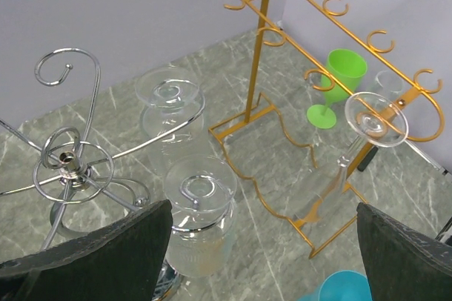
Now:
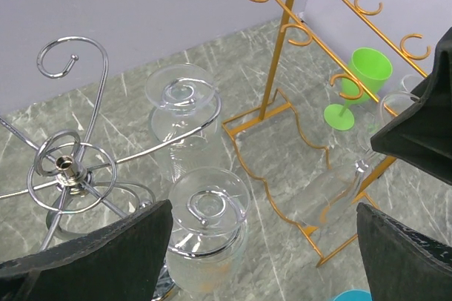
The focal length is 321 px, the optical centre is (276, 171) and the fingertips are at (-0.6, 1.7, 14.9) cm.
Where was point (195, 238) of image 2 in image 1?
[191, 220]
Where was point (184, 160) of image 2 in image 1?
[175, 154]
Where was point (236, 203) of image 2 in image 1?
[224, 185]
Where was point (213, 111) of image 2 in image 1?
[198, 108]
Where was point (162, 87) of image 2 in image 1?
[151, 88]
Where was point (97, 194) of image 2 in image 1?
[97, 186]
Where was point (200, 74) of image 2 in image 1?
[185, 75]
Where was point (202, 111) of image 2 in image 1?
[189, 109]
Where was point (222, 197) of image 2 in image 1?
[211, 181]
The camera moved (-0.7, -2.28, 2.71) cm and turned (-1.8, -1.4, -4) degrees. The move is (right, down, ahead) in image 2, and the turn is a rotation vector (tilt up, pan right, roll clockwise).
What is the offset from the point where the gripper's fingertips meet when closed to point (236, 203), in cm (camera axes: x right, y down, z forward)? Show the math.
In image 1: (224, 185)
Lens distortion: small
Without the rotation = (224, 185) rotated by (1.8, 1.4, 4) degrees = (232, 172)
Shift in y = 172 − 203 = -31 px
Pixels from centre = 172 − 171 = 1 px
Depth = (focal length × move down − pixels from centre × move ahead) ÷ shift = (321 × (-2.28) − 1 × 2.71) ÷ (-31) = (-731.88 − 2.71) ÷ (-31) = -734.59 ÷ (-31) = 23.7 cm
Right of the camera = (x − centre x) × depth ÷ focal length = (236 − 276) × 23.7 ÷ 321 = -3.0 cm
Down from the camera = (y − centre y) × depth ÷ focal length = (203 − 171) × 23.7 ÷ 321 = 2.4 cm
Offset = (right, down, depth) − fingertips = (-3.0, 2.4, 23.7) − (-0.6, 1.7, 14.9) = (-2.4, 0.7, 8.8) cm
Would closing now pinch that exact spot? no
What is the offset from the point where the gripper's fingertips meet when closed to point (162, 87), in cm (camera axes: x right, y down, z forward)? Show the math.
In image 1: (151, 88)
Lens distortion: small, but there's too little parallax to triangulate reliably
Depth ≈ 26.3 cm
Right of the camera = (x − centre x) × depth ÷ focal length = (162 − 276) × 26.3 ÷ 321 = -9.3 cm
Down from the camera = (y − centre y) × depth ÷ focal length = (87 − 171) × 26.3 ÷ 321 = -6.9 cm
Offset = (right, down, depth) − fingertips = (-9.3, -6.9, 26.3) − (-0.6, 1.7, 14.9) = (-8.7, -8.6, 11.4) cm
Would closing now pinch that exact spot? no
